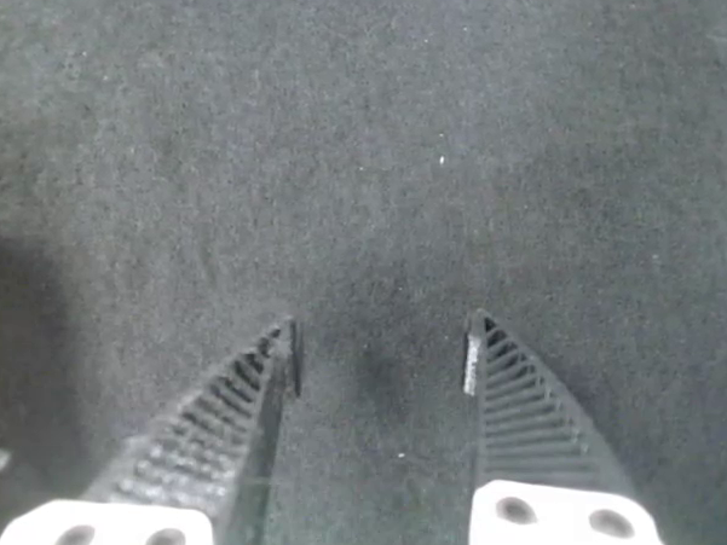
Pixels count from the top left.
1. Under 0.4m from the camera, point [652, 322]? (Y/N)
Y.
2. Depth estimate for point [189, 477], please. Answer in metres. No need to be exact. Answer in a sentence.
Looking through the camera, point [189, 477] is about 0.08m away.
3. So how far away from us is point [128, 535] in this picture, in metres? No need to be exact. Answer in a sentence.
From where the picture was taken, point [128, 535] is about 0.07m away.
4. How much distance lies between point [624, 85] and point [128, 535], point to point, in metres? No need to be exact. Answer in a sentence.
The segment joining point [624, 85] and point [128, 535] has a length of 0.15m.
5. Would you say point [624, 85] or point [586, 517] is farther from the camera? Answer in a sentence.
Of the pair point [624, 85] and point [586, 517], the one farther out is point [624, 85].
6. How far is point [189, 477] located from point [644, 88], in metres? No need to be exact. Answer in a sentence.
The real-world distance between point [189, 477] and point [644, 88] is approximately 0.14m.
